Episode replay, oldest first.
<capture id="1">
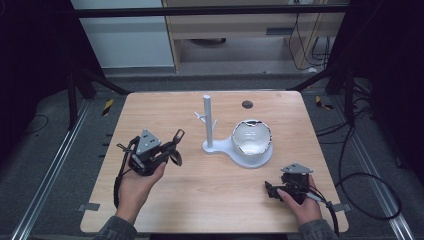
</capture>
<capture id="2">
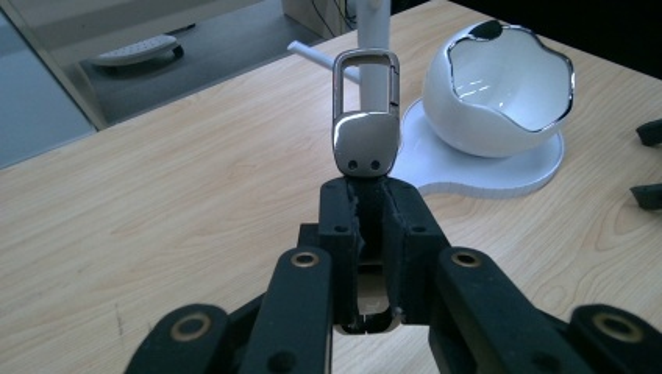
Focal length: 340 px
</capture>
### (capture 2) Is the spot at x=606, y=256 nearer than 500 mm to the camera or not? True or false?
True

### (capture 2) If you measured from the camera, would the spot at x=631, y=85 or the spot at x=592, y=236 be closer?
The spot at x=592, y=236

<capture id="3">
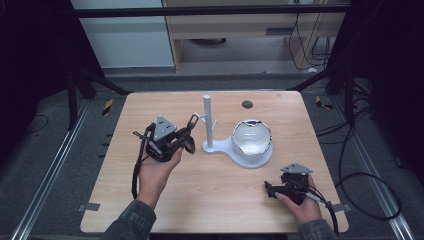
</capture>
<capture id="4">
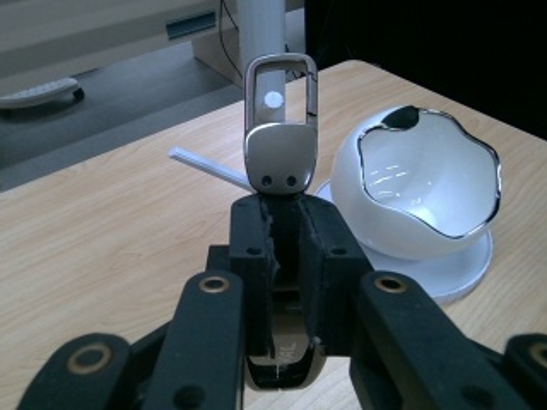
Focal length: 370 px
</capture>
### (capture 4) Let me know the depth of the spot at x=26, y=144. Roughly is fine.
1437 mm

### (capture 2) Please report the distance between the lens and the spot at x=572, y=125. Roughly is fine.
386 mm

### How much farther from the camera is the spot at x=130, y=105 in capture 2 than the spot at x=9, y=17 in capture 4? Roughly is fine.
435 mm

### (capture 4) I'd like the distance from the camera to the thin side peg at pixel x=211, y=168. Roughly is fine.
206 mm

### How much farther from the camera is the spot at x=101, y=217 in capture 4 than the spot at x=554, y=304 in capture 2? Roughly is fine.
128 mm

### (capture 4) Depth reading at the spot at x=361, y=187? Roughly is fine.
285 mm

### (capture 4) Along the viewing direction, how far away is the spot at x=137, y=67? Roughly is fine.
1929 mm

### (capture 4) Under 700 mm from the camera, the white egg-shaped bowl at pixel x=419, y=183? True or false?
True

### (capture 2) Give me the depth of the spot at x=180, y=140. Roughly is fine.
413 mm

